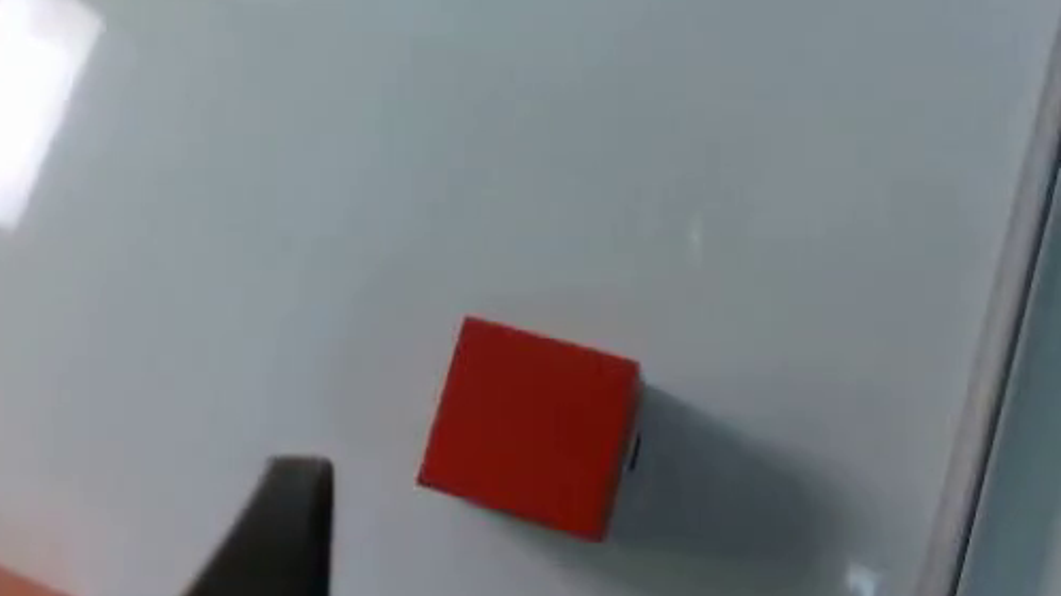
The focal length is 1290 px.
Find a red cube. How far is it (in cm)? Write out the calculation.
Pixel: (533, 424)
Edge pixels: (441, 401), (626, 454)
Apparent size = √((626 − 441)² + (454 − 401)²) = 192 px
Actual size ≈ 5.1 cm
Depth = focal length × actual size / apparent size = 1290 × 5.1 / 192 = 34.3 cm
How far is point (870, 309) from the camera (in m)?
0.39
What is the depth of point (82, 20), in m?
0.49
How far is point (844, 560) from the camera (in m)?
0.37
